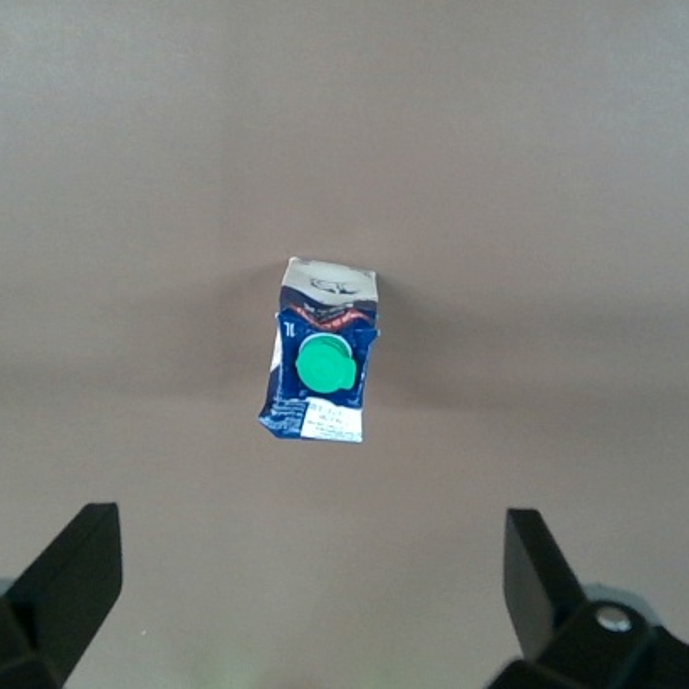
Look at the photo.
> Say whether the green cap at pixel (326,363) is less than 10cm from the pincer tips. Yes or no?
no
